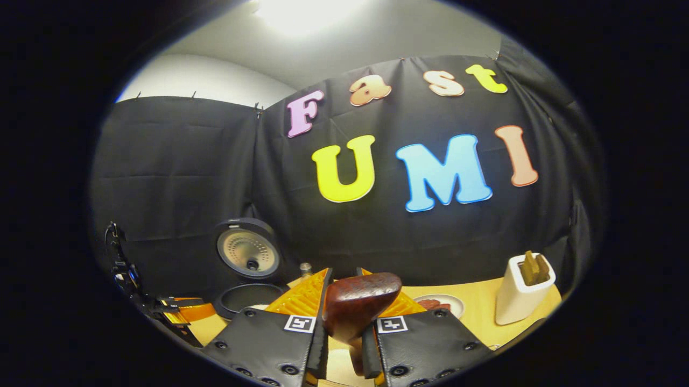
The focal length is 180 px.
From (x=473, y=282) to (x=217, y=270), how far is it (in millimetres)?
1387

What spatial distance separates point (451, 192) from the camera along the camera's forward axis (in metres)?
0.563

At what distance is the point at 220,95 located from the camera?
1018 millimetres

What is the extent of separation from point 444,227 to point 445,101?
63.3cm

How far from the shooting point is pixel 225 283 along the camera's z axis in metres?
0.761

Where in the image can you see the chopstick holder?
(518, 298)

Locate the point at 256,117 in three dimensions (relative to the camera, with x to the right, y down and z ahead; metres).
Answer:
(-0.690, -0.695, 1.060)

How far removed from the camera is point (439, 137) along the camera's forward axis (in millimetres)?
588

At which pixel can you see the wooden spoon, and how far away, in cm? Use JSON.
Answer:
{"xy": [359, 303], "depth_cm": 5.3}

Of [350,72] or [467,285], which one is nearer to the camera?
[467,285]

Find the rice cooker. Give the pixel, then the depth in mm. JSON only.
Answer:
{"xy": [248, 295], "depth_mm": 391}

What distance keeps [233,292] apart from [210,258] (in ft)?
2.214

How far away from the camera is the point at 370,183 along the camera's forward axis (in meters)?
0.706

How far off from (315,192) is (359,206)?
246 mm

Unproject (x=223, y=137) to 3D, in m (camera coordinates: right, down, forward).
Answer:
(-0.920, -0.511, 0.967)

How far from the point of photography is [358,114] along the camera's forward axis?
29.89 inches

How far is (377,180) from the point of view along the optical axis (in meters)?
0.708

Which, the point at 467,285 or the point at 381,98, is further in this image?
the point at 381,98

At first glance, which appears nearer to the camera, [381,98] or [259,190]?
[381,98]

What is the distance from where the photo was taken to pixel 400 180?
0.663 metres
